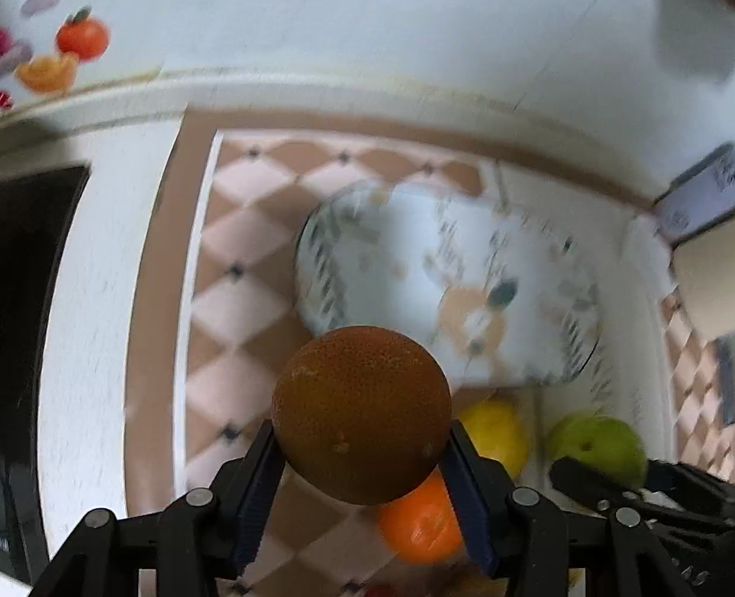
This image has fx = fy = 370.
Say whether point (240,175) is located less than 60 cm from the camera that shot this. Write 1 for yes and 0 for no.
1

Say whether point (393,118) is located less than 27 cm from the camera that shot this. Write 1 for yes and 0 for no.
0

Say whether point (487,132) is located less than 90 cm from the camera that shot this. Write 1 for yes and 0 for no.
1

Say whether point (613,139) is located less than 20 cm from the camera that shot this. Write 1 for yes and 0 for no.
0

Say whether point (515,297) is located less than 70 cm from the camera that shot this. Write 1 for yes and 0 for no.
1

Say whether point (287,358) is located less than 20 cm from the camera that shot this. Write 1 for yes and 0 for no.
0

